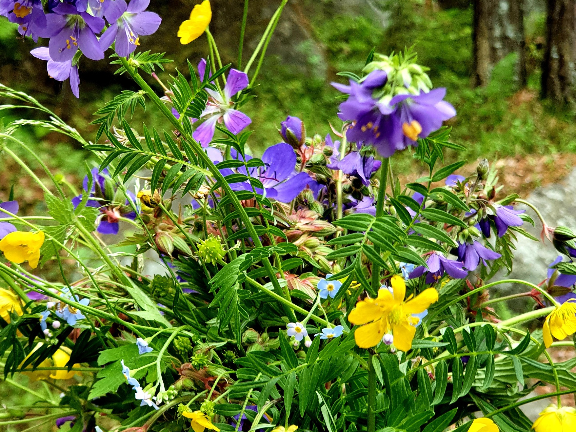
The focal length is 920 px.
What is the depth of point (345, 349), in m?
0.313
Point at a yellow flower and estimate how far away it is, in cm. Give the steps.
Location: (390, 316)
Edges: (354, 335), (436, 292)
Apparent size = √((436 − 354)² + (335 − 292)²) = 93 px
Physical size ≈ 2.8 cm
Depth = focal length × physical size ÷ apparent size = 920 × 2.8 ÷ 93 = 27.7 cm
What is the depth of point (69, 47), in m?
0.314
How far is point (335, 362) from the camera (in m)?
0.318
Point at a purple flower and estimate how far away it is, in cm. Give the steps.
Location: (391, 114)
Edges: (339, 110), (455, 114)
Apparent size = √((455 − 339)² + (114 − 110)²) = 116 px
Physical size ≈ 3.3 cm
Depth = focal length × physical size ÷ apparent size = 920 × 3.3 ÷ 116 = 26.2 cm
